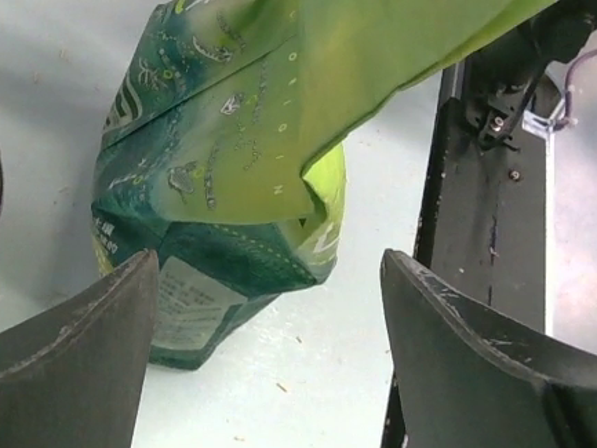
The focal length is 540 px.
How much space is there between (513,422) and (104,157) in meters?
0.271

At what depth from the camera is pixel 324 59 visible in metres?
0.160

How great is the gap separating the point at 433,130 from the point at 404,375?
1.428ft

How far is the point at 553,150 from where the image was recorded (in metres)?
0.577

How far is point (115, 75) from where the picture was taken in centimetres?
40.1

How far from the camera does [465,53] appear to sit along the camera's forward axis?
127mm

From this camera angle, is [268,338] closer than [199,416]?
No

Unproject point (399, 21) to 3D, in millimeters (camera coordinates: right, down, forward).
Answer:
(27, -53, 141)

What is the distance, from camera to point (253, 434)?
35.0cm

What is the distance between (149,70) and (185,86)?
0.036 metres

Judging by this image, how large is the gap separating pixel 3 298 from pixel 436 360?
294 mm

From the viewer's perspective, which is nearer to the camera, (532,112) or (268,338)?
(268,338)

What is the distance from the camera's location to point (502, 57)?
1.787ft

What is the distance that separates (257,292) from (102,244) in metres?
0.085

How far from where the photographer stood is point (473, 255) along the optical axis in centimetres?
47.7

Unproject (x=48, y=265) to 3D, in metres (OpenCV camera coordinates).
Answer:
(-0.156, 0.026, 0.333)

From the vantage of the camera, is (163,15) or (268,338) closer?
(163,15)

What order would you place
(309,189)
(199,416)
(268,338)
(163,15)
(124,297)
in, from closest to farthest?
(124,297)
(309,189)
(163,15)
(199,416)
(268,338)

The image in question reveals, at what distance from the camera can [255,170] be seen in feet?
0.658

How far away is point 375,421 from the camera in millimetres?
389

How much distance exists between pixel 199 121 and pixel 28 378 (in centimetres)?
18.0

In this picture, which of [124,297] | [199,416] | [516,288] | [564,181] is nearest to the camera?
[124,297]

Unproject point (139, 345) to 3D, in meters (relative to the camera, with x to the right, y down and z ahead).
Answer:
(-0.039, 0.030, 0.133)
